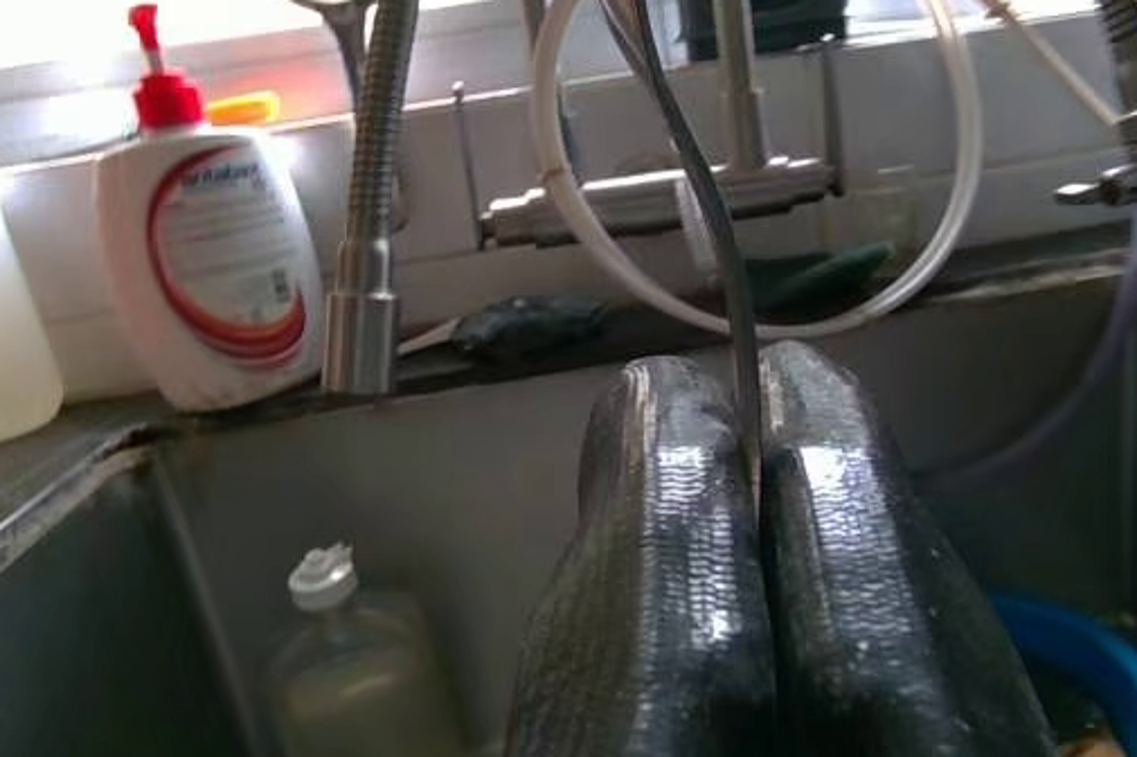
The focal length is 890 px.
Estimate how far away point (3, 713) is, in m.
0.31
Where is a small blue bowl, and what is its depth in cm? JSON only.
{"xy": [1054, 636], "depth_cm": 46.4}
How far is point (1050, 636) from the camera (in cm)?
46.6
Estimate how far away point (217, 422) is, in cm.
44.0
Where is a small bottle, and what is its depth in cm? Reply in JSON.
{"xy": [363, 710], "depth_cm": 41.1}
